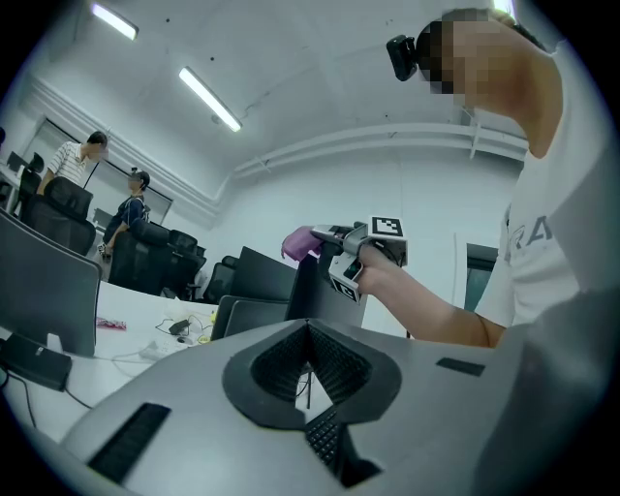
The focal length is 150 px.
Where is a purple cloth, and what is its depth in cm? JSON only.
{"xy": [300, 241], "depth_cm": 32.9}
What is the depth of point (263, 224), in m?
2.310
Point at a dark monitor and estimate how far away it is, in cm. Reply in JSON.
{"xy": [262, 278], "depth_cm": 71.6}
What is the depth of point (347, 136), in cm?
144.8
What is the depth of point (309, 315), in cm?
38.8
